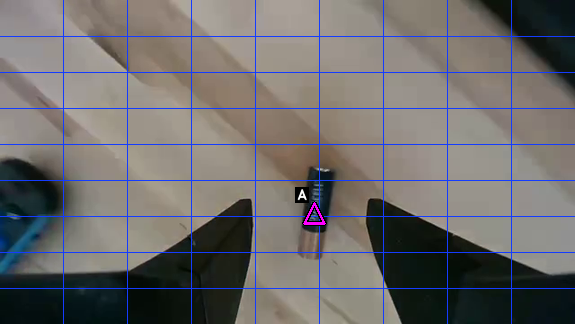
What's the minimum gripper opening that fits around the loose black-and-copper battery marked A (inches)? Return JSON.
{"value_in": 0.6}

